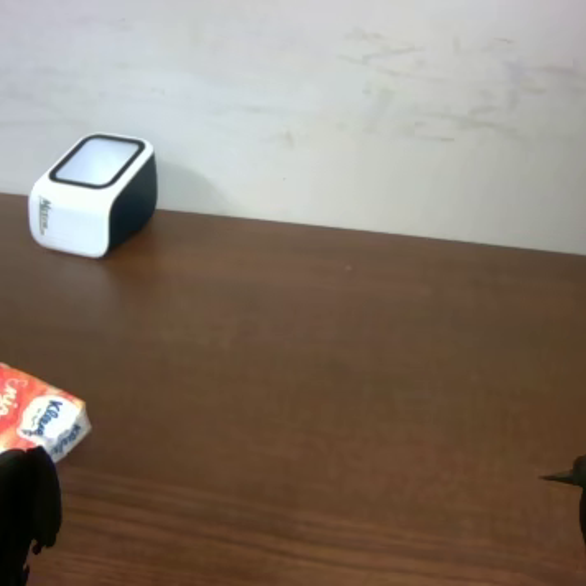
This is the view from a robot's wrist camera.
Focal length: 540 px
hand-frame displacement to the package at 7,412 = left by 168 mm, down by 116 mm, forward by 169 mm
